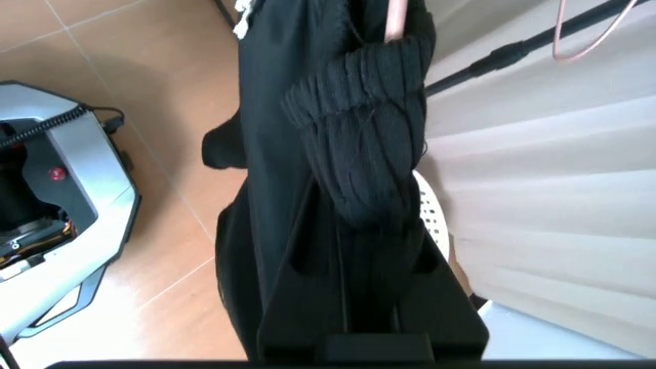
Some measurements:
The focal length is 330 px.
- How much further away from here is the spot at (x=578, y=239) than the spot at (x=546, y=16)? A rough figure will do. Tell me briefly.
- The depth of the spot at (x=578, y=239) exceeds that of the spot at (x=546, y=16) by 26 centimetres.
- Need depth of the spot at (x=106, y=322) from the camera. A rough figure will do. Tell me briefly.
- From where the picture was taken, the spot at (x=106, y=322) is about 99 centimetres away.
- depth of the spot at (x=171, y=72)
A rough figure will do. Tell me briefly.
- The camera sees the spot at (x=171, y=72) at a depth of 108 centimetres.
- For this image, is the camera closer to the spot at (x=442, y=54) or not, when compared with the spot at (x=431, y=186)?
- yes
